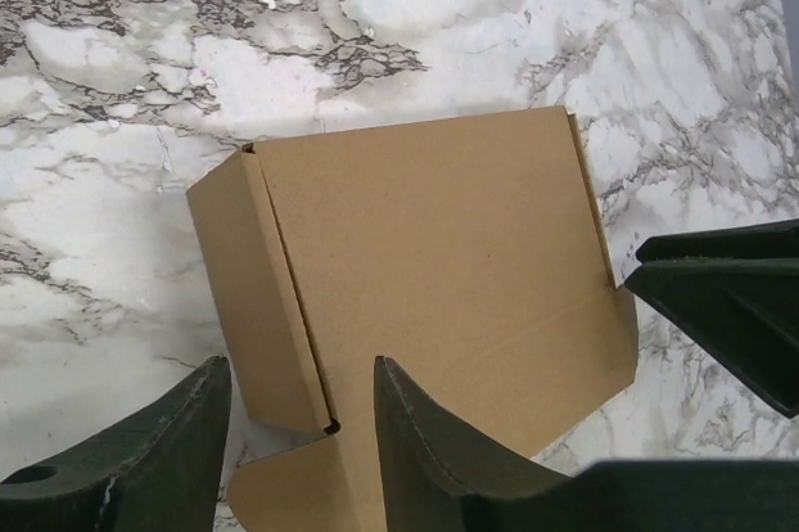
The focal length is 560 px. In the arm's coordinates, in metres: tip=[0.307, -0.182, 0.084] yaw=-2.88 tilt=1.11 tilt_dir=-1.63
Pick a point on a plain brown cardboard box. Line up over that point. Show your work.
Plain brown cardboard box: pixel (403, 246)
Going straight down, the gripper lands at: (202, 371)
Offset right in the image ≈ 0.051 m
Offset up in the image ≈ 0.044 m
Image right, in the arm's axes = (cos(yaw), sin(yaw)) = (cos(-2.88), sin(-2.88)) = (-0.966, -0.259)
Image up, in the arm's axes = (-sin(yaw), cos(yaw)) = (0.259, -0.966)
Move = offset right × image right + offset up × image up = 0.051 × (-0.966, -0.259) + 0.044 × (0.259, -0.966) = (-0.038, -0.056) m
Target = tip + move = (0.307, -0.182) + (-0.038, -0.056) = (0.269, -0.238) m
Distance to move = √((-0.038)² + (-0.056)²) = 0.068 m
Already lined up (within 0.02 m)? 0.068 ≥ 0.02, so no
